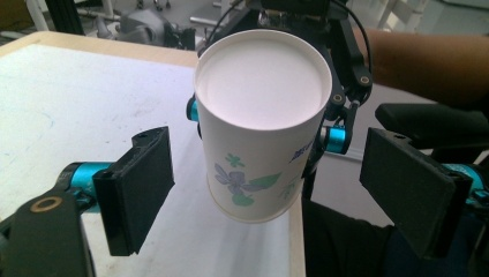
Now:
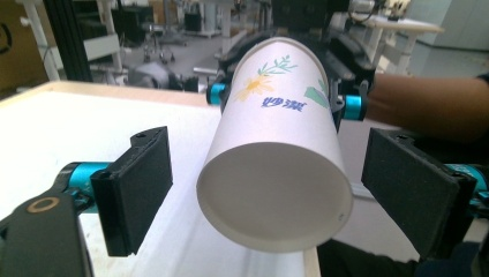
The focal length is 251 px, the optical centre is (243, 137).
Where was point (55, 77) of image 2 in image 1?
[42, 24]
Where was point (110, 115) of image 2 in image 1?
[103, 75]
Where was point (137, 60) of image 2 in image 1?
[130, 5]
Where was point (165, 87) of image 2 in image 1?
[160, 37]
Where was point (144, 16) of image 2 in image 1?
out of view
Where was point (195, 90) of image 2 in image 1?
[191, 45]
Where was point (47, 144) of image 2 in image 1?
[40, 105]
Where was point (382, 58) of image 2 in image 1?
[391, 15]
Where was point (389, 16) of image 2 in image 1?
out of view
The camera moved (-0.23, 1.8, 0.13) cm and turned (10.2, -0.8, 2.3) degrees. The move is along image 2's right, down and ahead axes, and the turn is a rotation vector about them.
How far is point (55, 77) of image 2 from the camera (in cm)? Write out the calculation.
Match in image 1: (42, 24)
Lens distortion: small
Without the rotation = (42, 24) rotated by (-10.2, 0.8, -2.3) degrees = (56, 82)
Shift in y = 82 - 77 = 5 px, too small to triangulate
Depth ~ 180.1 cm
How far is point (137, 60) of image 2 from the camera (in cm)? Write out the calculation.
Match in image 1: (130, 5)
Lens distortion: small
Without the rotation = (130, 5) rotated by (-10.2, 0.8, -2.3) degrees = (138, 62)
Shift in y = 62 - 60 = 2 px, too small to triangulate
Depth ~ 283.4 cm
